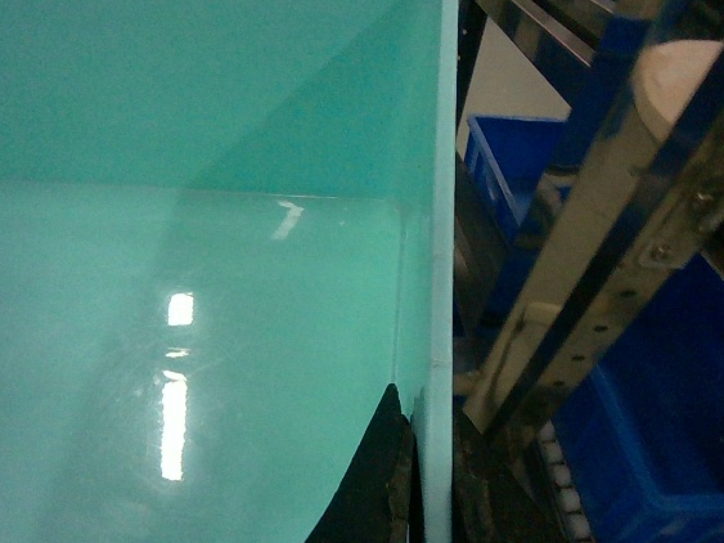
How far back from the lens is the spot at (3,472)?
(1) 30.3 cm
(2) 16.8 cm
2
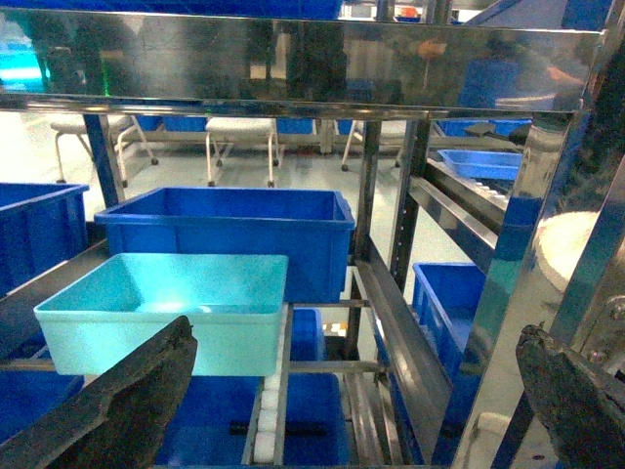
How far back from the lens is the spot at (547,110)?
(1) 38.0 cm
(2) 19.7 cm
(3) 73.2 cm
2
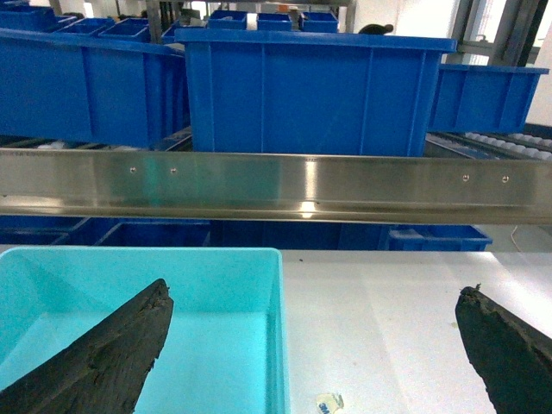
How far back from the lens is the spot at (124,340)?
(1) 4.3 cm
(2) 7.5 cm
2
